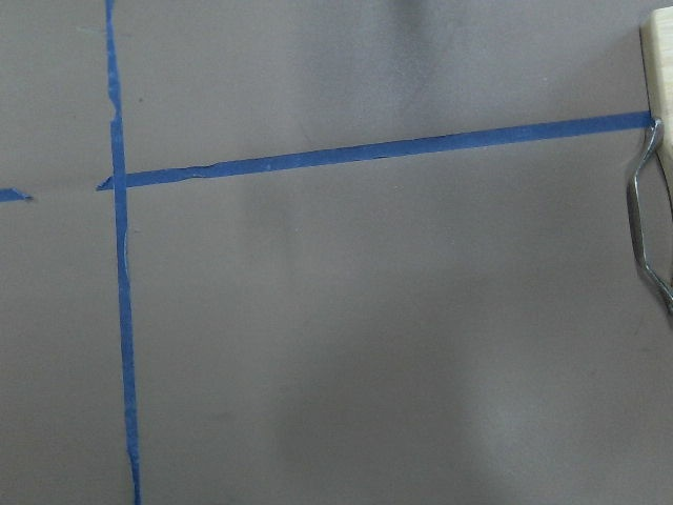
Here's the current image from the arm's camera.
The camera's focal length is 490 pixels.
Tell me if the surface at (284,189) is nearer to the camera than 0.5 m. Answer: Yes
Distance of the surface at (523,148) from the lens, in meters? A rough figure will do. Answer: 0.31
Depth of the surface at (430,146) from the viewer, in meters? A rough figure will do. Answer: 0.32
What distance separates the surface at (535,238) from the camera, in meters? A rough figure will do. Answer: 0.30
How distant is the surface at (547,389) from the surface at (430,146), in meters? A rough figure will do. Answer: 0.17
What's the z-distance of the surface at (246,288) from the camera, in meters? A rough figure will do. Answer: 0.34
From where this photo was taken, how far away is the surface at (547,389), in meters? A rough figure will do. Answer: 0.30
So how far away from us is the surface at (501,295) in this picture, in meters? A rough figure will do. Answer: 0.31
